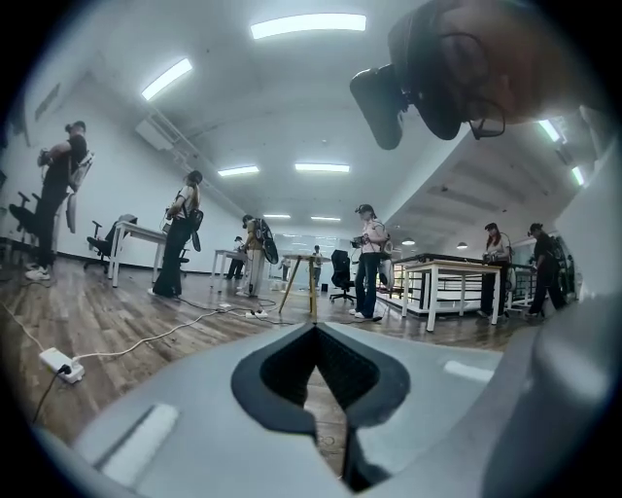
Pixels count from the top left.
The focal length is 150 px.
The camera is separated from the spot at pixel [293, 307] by 2.01 m.
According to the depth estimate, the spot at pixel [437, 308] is 1.85 m from the camera.
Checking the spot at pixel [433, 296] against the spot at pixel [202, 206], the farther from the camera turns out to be the spot at pixel [202, 206].
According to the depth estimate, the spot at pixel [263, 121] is 2.28 m from the camera.
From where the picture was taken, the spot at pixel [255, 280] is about 2.30 m away.
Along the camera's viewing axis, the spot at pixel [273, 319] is 1.39 m out.
